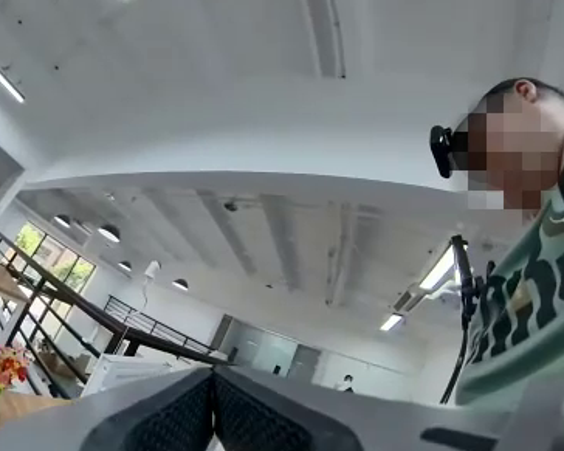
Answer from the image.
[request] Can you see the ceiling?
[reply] Yes
